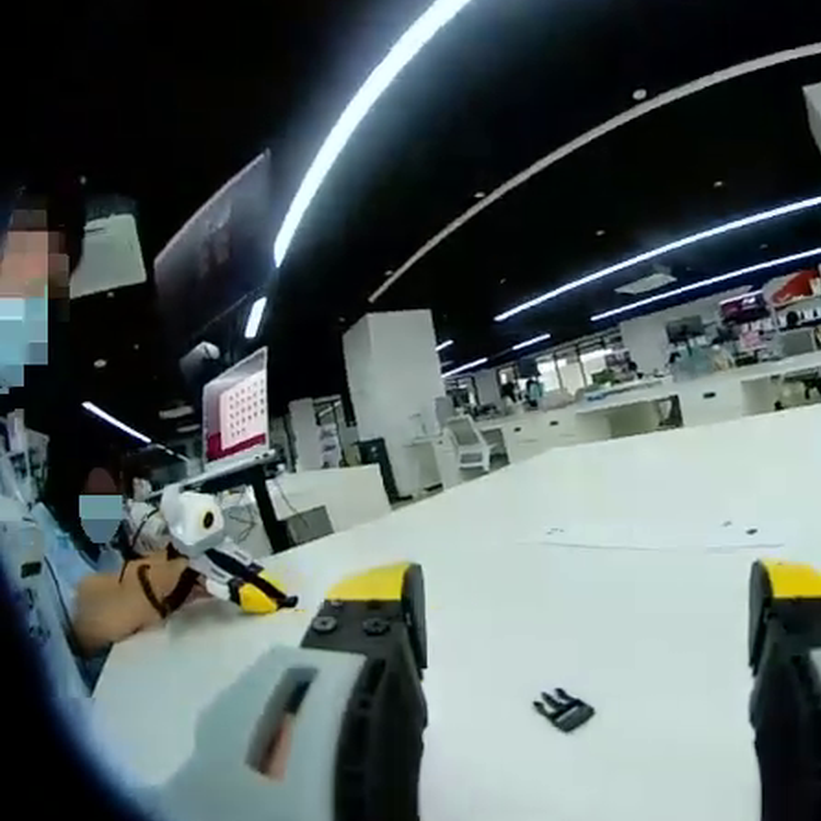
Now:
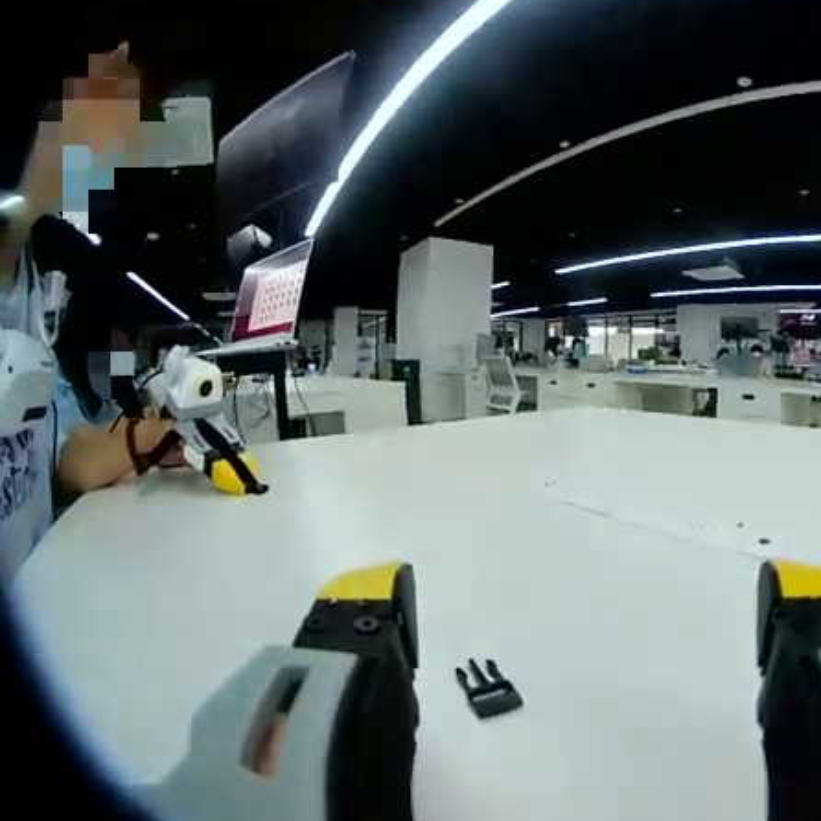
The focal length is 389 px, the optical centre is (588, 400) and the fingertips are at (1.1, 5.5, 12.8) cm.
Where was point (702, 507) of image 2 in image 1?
[687, 515]
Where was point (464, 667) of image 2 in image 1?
[540, 699]
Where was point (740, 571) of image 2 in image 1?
[734, 568]
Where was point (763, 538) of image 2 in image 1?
[750, 529]
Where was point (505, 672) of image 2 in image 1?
[573, 694]
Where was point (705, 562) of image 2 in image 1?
[701, 566]
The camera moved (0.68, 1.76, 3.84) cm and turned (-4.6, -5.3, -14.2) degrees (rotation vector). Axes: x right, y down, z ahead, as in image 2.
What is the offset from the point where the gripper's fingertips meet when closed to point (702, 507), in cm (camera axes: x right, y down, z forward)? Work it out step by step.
Same point in image 1: (687, 515)
Lens distortion: small
Corrected for the turn = (687, 515) rotated by (4.6, 5.3, 14.2) degrees = (695, 509)
Parallax in x = 695 - 702 = -7 px, too small to triangulate
Estimated depth ≈ 33.4 cm
Right of the camera ≈ 10.4 cm
Down from the camera ≈ 9.7 cm
Offset = (right, down, depth) - fingertips = (10.4, 9.7, 33.4) - (1.1, 5.5, 12.8) = (9.3, 4.2, 20.6) cm
Between the fingers? no
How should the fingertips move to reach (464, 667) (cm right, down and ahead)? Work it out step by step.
Same point in image 1: (540, 699)
Lens distortion: too large to triangulate
Estimated depth ≈ 13.6 cm
Right of the camera ≈ -5.5 cm
Down from the camera ≈ 11.8 cm
Offset = (right, down, depth) - fingertips = (-5.5, 11.8, 13.6) - (1.1, 5.5, 12.8) = (-6.6, 6.3, 0.8) cm
Between the fingers? no
